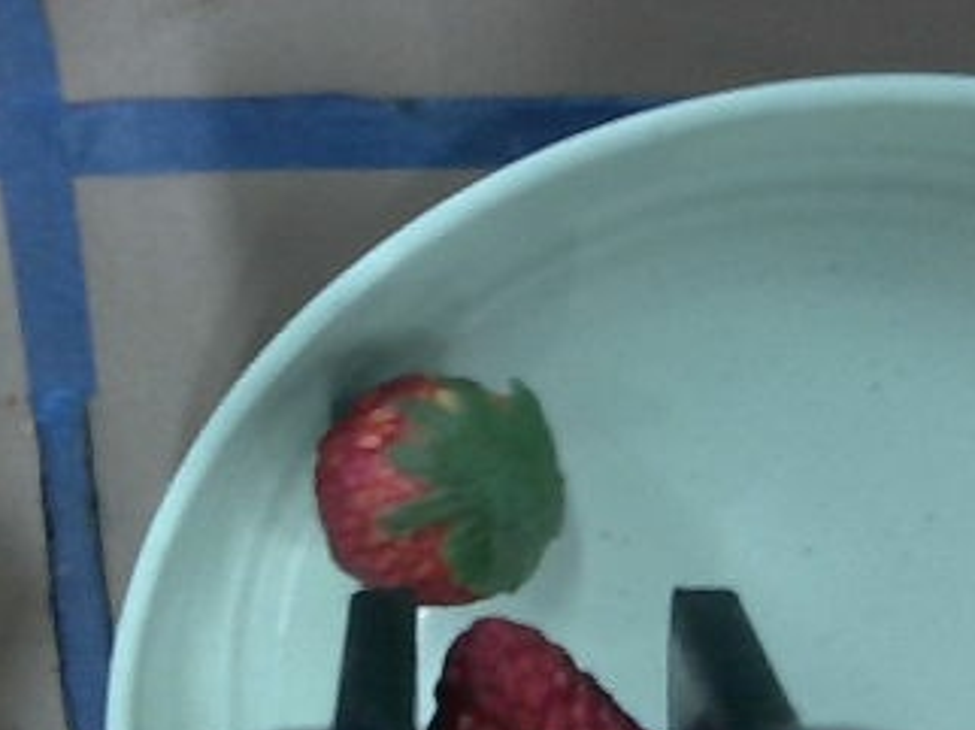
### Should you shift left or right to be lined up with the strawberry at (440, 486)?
left

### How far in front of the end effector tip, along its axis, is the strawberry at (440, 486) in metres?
0.015

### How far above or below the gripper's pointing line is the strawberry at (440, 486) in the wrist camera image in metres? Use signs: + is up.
0.017

